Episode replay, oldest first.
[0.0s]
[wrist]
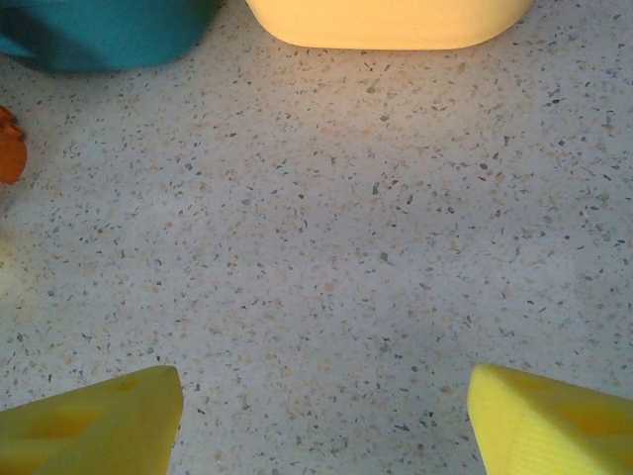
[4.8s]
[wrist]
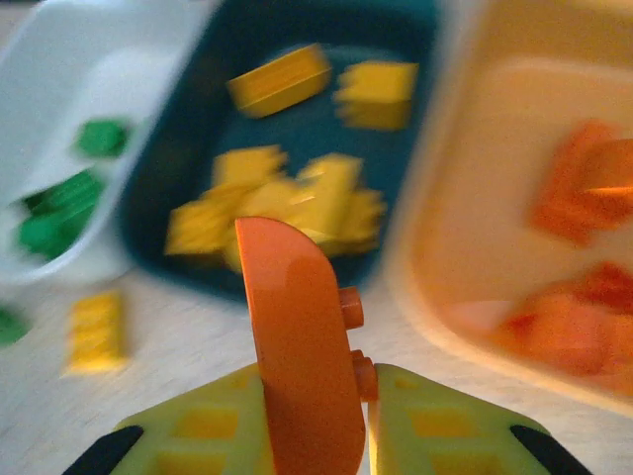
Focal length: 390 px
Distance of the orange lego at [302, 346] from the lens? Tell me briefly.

I'd say 7.9 cm.

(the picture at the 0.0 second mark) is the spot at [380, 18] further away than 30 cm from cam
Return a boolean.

false

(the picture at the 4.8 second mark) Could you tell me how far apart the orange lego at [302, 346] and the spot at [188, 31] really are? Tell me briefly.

33.3 cm

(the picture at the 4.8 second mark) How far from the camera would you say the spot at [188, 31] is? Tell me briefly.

I'd estimate 32.4 cm.

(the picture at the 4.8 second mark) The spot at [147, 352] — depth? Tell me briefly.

It's 26.2 cm away.

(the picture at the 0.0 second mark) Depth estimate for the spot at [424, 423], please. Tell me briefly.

Roughly 14.8 cm.

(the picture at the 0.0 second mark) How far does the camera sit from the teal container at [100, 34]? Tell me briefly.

The depth is 18.5 cm.

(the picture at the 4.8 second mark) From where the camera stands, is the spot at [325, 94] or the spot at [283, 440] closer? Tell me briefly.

The spot at [283, 440], it seems.

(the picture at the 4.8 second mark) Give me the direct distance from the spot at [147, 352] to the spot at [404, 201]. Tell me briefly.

I'd say 19.7 cm.

